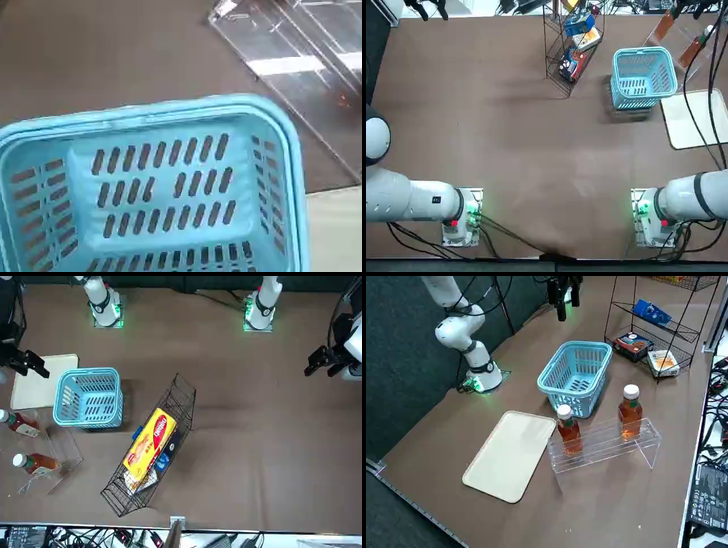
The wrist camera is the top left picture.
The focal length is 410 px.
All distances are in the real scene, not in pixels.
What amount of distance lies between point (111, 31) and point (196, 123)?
6.63 inches

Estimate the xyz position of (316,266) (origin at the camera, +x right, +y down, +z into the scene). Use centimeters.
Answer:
(19.7, 19.0, 56.9)

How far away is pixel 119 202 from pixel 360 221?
34.6 cm

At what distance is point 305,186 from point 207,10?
0.899 feet

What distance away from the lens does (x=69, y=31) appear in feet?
1.87

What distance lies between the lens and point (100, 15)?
0.56m

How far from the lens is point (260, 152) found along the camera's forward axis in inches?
19.47

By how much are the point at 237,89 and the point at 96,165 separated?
0.22 meters

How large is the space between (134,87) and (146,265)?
24.0cm

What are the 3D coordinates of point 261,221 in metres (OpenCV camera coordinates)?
(0.110, 0.116, 0.542)

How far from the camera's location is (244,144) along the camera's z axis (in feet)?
1.84

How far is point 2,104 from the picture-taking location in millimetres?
586

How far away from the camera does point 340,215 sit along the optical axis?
0.56m

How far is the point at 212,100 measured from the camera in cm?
38.6

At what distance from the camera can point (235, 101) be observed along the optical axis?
38.4 centimetres

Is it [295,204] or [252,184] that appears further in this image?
[252,184]

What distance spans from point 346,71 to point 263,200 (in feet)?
0.68

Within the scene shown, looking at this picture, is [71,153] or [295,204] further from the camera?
[71,153]

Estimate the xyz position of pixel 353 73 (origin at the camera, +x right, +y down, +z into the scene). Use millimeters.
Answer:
(234, -84, 544)

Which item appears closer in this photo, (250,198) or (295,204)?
(295,204)

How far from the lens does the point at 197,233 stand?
1.894 feet
